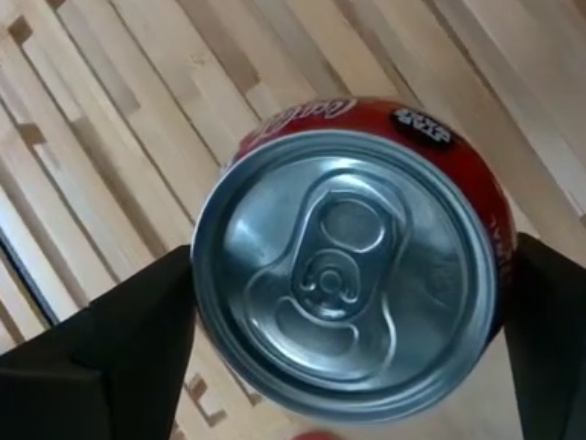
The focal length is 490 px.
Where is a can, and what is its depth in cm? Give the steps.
Pixel: (355, 247)
Endpoints: (272, 397), (438, 123)
Apparent span = √((438 − 272)² + (397 − 123)²) = 320 px
Actual span ≈ 6.2 cm
Depth = focal length × actual span ÷ apparent span = 490 × 6.2 ÷ 320 = 9.5 cm
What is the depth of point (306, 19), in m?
0.204
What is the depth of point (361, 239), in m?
0.088
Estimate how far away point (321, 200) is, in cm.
8.9
